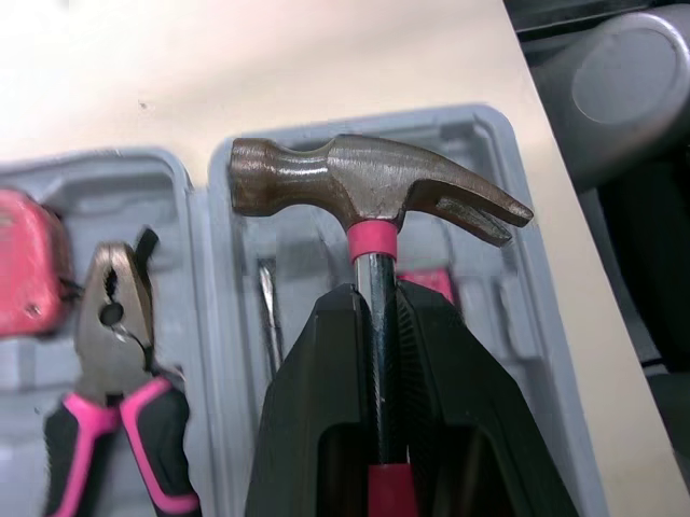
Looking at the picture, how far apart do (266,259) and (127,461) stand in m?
0.09

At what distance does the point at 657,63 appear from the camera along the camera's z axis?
24.3 centimetres

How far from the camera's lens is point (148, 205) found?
0.588 feet

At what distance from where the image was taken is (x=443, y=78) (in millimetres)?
195

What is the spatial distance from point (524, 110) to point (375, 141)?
11.4 centimetres

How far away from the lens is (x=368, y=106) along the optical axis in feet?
0.64

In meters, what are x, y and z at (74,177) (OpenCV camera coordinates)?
(-0.114, -0.034, 0.177)

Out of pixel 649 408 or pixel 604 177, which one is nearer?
pixel 649 408

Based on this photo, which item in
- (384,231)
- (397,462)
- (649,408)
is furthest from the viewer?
(649,408)

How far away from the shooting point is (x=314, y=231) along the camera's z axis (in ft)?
0.55

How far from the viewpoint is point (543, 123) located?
0.18 metres

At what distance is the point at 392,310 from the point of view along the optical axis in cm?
9.2

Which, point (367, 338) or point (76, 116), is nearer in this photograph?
point (367, 338)

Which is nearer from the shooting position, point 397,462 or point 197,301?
point 397,462

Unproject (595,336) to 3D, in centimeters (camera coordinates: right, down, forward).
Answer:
(9.8, 3.1, 16.4)

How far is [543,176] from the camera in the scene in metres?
0.18

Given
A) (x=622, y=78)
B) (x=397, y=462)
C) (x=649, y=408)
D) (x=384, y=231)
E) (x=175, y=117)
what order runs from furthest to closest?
(x=622, y=78), (x=175, y=117), (x=649, y=408), (x=384, y=231), (x=397, y=462)

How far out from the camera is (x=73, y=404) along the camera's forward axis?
0.502ft

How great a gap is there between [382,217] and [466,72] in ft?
0.42

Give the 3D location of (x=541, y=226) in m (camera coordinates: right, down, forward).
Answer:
(0.081, -0.013, 0.174)

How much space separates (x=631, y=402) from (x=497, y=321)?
6.1 centimetres

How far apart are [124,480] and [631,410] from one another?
18.9 cm

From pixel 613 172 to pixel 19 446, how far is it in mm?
362
